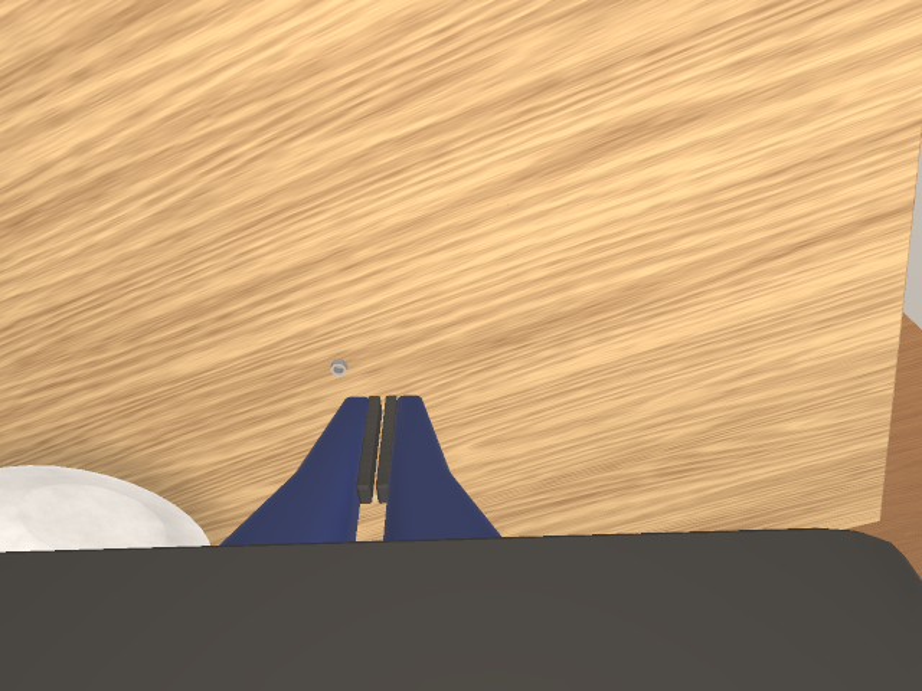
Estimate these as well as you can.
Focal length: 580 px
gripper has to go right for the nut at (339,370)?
No
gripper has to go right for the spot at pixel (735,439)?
Yes
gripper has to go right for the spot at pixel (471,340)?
Yes
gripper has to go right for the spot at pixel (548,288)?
Yes
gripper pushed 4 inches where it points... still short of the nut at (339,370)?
Yes
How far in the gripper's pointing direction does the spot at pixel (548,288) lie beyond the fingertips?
0.202 meters
